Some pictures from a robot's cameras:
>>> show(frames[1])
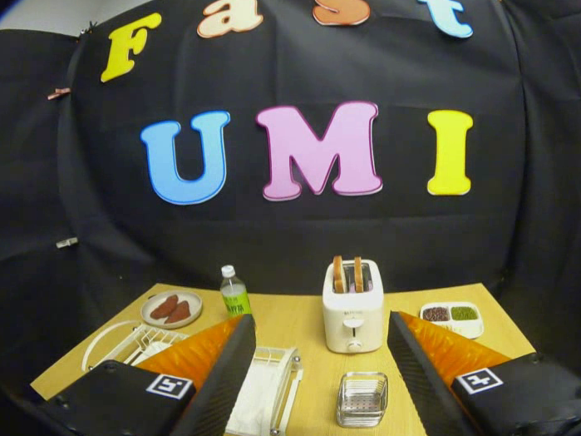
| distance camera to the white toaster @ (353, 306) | 47.5 centimeters |
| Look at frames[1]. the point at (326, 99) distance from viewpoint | 71.3 centimeters |
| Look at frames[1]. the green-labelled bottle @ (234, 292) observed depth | 59.2 centimeters |
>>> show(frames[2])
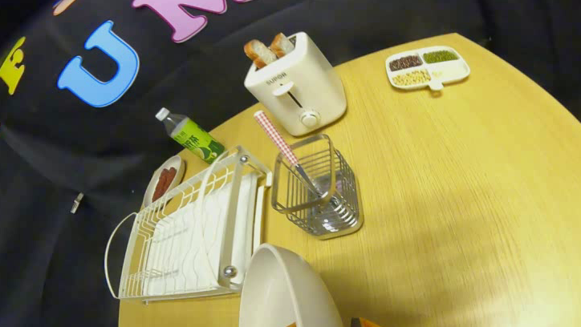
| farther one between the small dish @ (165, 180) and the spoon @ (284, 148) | The small dish |
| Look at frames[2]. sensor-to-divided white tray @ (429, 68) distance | 41.3 centimeters |
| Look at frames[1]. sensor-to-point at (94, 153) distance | 84.8 centimeters |
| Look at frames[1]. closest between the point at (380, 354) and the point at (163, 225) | The point at (380, 354) |
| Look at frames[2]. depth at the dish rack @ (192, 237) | 49.8 centimeters |
